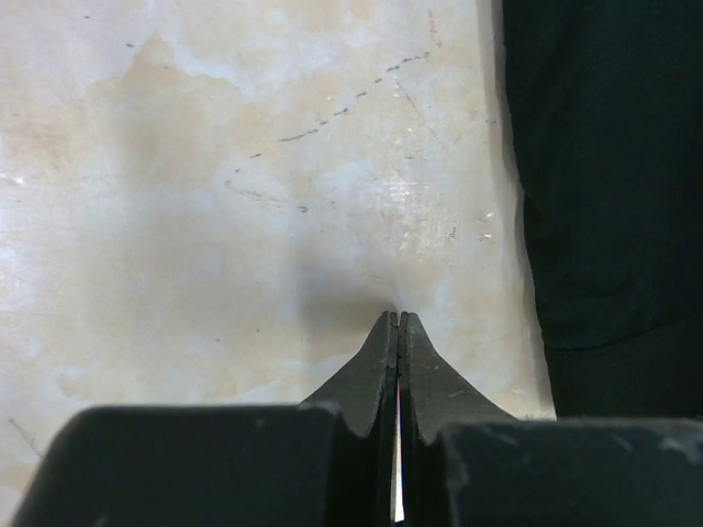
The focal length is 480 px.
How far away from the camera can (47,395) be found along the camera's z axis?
0.133m

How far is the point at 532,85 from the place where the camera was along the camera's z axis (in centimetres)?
13.9

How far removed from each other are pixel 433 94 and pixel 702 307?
11.7cm

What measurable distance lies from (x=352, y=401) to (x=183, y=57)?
9.4cm

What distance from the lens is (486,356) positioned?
0.167 m

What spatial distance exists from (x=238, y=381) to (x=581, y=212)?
0.119 metres

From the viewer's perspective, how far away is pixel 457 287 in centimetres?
15.6

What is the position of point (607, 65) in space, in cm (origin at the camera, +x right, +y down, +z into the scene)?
(7.8, -6.0, 13.7)

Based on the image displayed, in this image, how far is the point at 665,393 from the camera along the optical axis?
0.155 m

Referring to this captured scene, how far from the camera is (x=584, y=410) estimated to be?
16.1cm

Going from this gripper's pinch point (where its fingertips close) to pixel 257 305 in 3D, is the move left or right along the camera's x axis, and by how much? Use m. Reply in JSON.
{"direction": "left", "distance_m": 0.042}

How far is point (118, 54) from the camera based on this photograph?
0.385 feet

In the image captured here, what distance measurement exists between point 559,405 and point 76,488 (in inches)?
6.64

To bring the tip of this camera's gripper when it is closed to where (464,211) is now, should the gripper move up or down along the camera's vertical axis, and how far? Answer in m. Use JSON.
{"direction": "up", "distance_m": 0.036}

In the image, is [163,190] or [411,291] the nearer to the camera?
[163,190]

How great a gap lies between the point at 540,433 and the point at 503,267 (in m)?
0.134

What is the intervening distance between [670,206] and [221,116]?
14.2 centimetres

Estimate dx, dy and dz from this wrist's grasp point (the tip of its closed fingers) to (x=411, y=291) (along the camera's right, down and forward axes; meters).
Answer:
(0.004, -0.010, 0.004)

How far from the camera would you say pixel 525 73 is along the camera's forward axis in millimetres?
138

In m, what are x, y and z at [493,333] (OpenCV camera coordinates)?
(0.051, 0.025, 0.165)

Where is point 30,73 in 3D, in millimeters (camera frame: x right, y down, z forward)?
(-72, -43, 114)

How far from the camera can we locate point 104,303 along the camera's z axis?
0.428 ft

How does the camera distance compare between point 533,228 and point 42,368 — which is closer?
point 42,368

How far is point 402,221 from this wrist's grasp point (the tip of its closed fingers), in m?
0.033

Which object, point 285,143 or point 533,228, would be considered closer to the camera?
point 285,143
